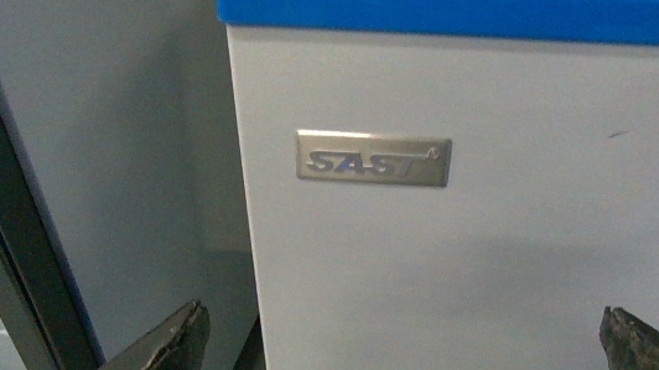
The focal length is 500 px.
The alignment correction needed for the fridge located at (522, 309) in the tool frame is 0.08 m to the right and 0.11 m down.
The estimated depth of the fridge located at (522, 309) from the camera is 0.27 m.
